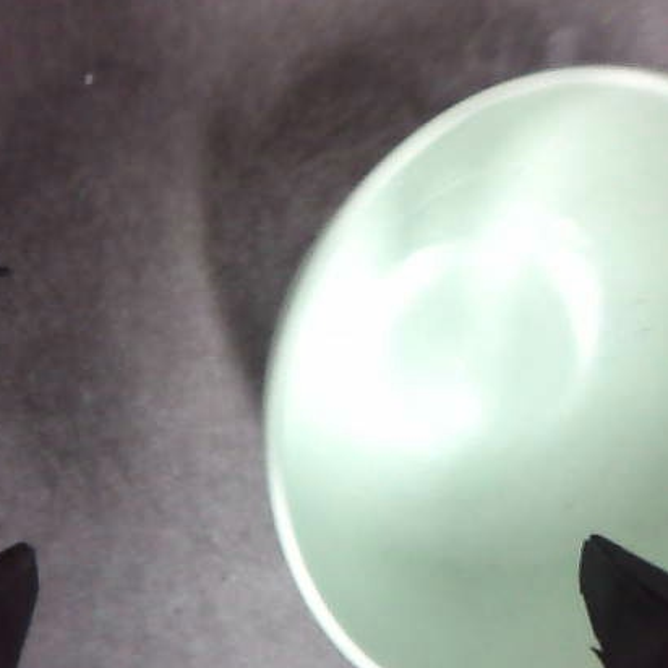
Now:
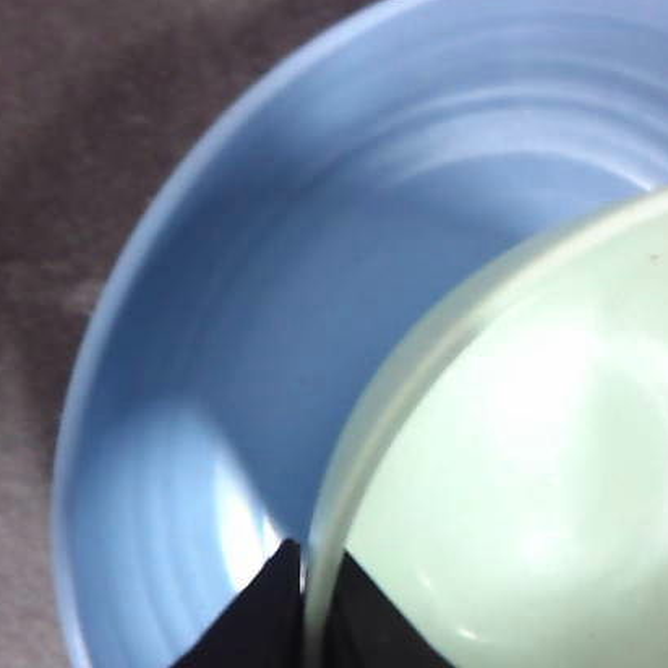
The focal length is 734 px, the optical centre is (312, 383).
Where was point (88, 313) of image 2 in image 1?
out of view
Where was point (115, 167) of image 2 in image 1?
out of view
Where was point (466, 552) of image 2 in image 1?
out of view
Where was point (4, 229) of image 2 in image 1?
out of view
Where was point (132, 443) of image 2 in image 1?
out of view
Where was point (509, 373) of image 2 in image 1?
out of view
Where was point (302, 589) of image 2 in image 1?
on the gripper
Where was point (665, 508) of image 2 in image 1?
out of view
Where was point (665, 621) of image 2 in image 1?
out of view
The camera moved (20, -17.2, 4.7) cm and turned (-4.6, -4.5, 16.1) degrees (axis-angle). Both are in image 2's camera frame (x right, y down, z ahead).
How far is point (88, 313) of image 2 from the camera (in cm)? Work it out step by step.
Match in image 1: out of view, so can't triangulate
Depth ≈ 14.5 cm
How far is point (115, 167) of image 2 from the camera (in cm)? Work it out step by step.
Match in image 1: out of view, so can't triangulate
Depth ≈ 14.1 cm
